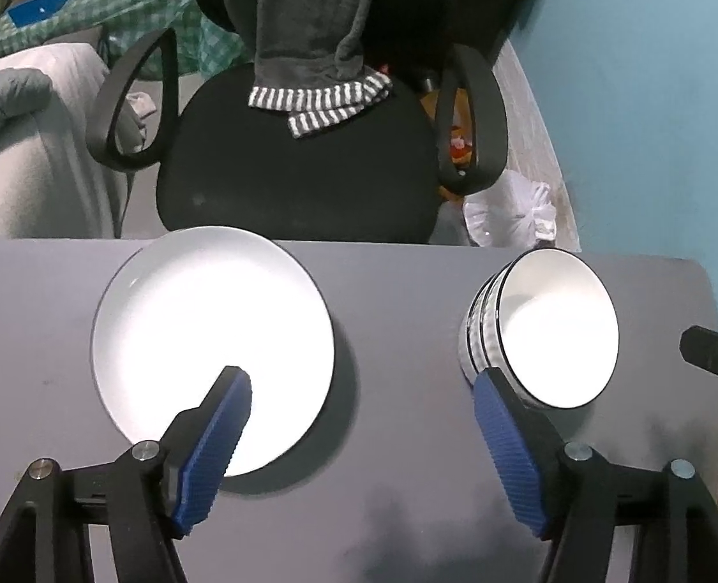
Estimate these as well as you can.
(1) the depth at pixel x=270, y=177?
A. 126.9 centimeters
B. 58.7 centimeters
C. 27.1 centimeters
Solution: B.
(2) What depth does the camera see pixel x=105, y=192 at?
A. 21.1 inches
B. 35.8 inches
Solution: B.
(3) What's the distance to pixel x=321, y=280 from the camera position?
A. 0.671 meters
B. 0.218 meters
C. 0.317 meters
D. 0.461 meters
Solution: C.
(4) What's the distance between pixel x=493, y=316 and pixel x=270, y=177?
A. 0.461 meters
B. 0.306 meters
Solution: A.
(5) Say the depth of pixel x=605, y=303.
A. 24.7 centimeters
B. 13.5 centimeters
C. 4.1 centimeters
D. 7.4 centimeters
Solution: A.
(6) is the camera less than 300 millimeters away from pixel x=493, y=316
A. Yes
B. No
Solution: A.
